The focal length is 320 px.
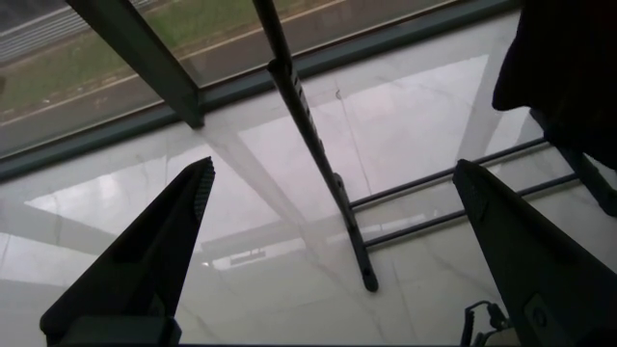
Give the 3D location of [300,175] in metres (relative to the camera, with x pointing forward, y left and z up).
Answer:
(1.089, 0.021, -0.004)

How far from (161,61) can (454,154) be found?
1.05 metres

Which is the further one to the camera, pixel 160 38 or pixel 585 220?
pixel 160 38

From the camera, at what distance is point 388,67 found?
119.1 cm

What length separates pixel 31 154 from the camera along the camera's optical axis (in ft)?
4.42

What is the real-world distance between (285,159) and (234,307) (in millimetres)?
516

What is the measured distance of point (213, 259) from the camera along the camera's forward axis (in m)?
1.03

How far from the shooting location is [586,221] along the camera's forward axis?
0.86 meters

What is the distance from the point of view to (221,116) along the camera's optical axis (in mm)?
1264

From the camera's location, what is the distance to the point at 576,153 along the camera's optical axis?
895 mm

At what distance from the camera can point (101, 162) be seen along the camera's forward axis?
1.30 m

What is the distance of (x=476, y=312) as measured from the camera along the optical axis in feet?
2.73

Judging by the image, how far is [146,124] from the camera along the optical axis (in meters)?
1.28

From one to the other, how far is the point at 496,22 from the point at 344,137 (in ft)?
2.41

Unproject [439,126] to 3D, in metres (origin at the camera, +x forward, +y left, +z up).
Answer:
(1.058, -0.451, 0.163)

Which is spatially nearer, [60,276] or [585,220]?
[585,220]

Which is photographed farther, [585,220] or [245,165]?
[245,165]

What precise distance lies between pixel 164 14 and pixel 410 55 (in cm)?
89.6

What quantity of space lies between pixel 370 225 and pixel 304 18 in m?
0.78

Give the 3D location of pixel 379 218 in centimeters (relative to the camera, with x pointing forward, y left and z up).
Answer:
(98.0, -22.9, -13.7)

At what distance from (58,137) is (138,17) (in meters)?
0.72
